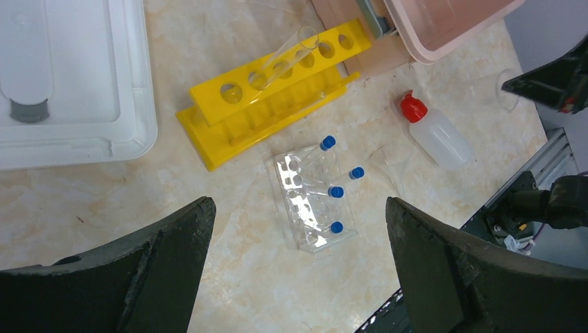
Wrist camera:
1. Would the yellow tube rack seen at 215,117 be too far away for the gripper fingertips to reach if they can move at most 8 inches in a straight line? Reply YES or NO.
NO
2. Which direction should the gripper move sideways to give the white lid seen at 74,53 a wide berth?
right
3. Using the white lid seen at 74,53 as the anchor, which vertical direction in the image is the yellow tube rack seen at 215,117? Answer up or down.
down
